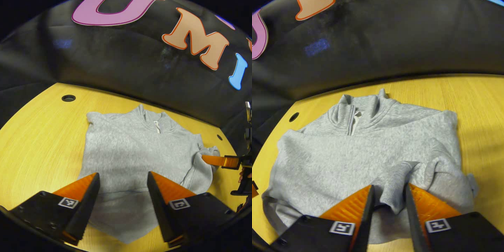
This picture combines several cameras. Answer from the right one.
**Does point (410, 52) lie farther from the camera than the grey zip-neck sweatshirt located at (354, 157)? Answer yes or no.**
Yes

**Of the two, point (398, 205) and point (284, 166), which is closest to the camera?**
Point (398, 205)

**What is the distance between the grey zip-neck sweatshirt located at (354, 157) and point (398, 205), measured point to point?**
0.119 m

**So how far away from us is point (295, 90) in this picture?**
0.455 m

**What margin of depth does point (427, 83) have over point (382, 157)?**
0.118 m

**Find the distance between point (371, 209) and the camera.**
0.092 m

